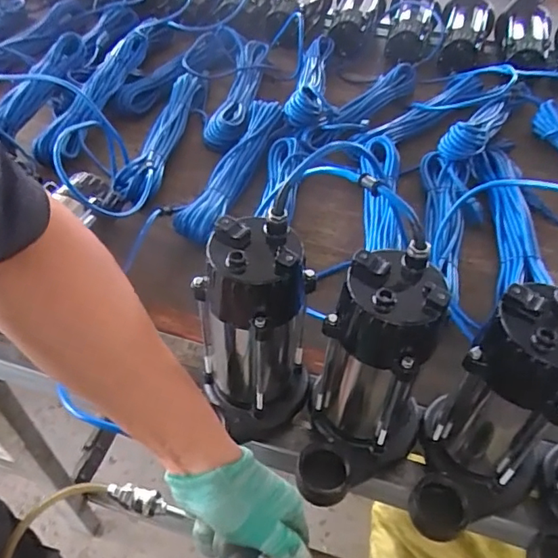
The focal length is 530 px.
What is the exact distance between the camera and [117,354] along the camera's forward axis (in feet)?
1.306

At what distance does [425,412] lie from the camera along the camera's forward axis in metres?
0.591

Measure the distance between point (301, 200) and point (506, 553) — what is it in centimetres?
88.6

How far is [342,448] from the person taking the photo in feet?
1.813

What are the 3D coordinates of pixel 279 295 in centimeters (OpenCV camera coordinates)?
(0.0, 1.3, 44.5)

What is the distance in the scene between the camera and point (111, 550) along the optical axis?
122.1 centimetres

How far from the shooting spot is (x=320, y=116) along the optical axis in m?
0.896

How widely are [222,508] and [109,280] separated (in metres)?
0.197

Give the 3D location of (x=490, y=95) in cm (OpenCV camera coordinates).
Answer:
(38.3, -33.5, 94.8)

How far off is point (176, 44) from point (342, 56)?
356 millimetres

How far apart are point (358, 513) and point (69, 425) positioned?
2.560 feet

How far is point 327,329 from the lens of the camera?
46.6 centimetres

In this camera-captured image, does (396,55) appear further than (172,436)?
Yes

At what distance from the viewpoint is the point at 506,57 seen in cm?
103.2

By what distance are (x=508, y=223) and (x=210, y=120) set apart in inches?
20.94

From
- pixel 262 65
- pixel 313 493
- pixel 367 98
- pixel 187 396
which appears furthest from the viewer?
pixel 262 65

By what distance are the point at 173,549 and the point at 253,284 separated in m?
1.025

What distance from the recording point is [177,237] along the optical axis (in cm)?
77.0

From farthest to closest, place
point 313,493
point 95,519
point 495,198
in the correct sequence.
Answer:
point 95,519, point 495,198, point 313,493

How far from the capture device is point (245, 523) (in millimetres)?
420

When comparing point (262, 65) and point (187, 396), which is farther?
point (262, 65)

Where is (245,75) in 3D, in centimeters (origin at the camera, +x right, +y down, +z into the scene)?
(-6.5, -40.0, 102.1)

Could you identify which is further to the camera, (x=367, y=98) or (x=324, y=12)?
(x=324, y=12)
